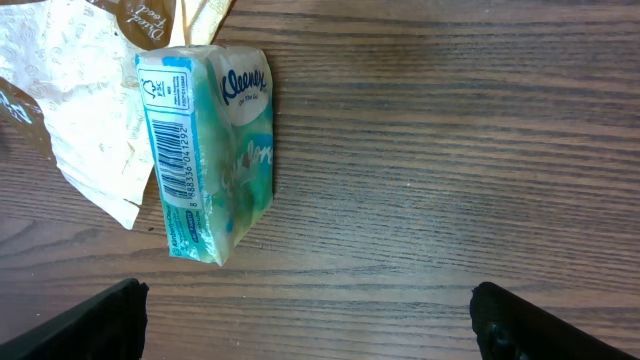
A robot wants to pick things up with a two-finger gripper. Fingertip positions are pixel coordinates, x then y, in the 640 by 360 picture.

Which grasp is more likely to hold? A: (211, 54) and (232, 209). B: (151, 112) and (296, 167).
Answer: B

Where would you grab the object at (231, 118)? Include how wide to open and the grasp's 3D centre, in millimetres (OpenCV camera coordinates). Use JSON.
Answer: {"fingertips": [[171, 33], [251, 239]], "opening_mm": 89, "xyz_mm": [-41, -12, 132]}

